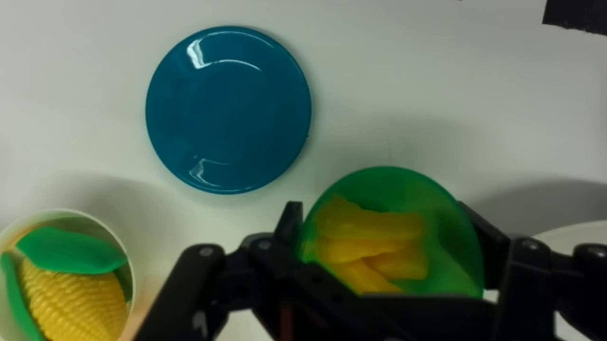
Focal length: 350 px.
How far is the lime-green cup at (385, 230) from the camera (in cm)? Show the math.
Actual size ≈ 7.0 cm
Edges: (303, 228), (475, 233)
Size in the image = √((475 − 303)² + (233 − 228)²) = 172 px
Distance = focal length × actual size ÷ size in the image = 350 × 7.0 ÷ 172 = 14.2 cm
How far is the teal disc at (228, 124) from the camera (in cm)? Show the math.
Actual size ≈ 9.9 cm
Edges: (228, 26), (228, 194)
Size in the image = 194 − 26 = 168 px
Distance = focal length × actual size ÷ size in the image = 350 × 9.9 ÷ 168 = 20.6 cm
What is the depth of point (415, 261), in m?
0.156
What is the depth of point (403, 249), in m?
0.157
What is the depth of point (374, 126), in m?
0.209
